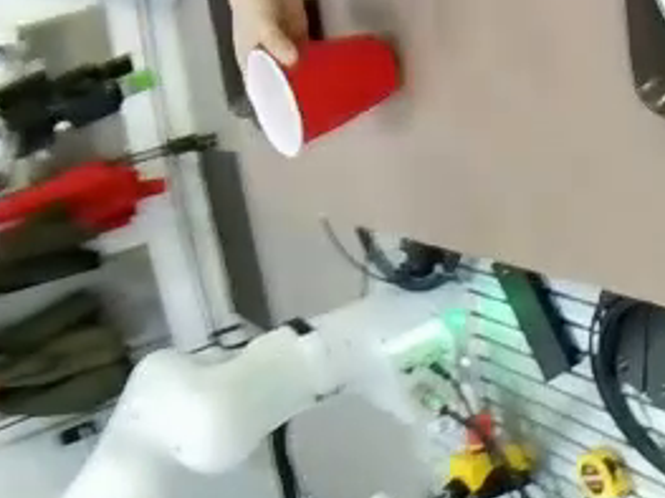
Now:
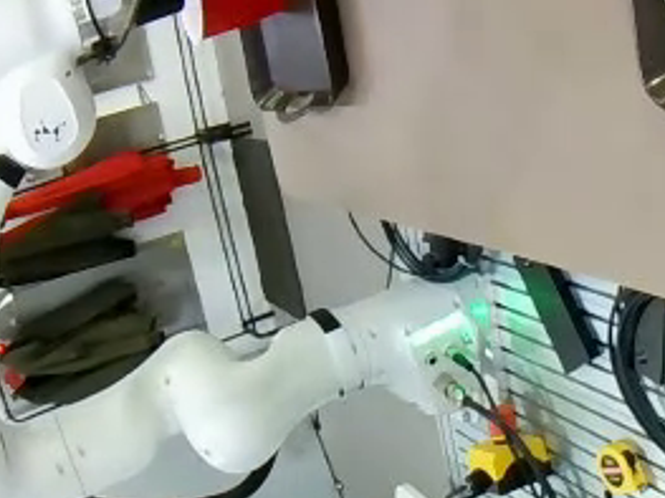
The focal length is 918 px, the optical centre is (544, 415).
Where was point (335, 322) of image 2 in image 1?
[309, 328]
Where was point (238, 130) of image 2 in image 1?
[205, 141]
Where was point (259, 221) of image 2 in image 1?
[226, 232]
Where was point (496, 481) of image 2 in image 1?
[474, 490]
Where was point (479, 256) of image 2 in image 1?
[456, 264]
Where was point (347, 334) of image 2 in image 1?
[322, 341]
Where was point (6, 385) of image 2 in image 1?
out of view
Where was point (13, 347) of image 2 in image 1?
out of view
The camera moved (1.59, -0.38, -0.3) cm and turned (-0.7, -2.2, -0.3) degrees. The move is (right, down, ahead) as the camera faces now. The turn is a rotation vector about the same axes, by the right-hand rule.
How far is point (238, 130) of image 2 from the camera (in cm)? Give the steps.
Match in image 1: (205, 141)
Lens distortion: too large to triangulate
Depth by eye ≈ 421.1 cm
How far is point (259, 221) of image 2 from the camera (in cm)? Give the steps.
Match in image 1: (226, 232)
Lens distortion: too large to triangulate
Depth by eye ≈ 440.1 cm
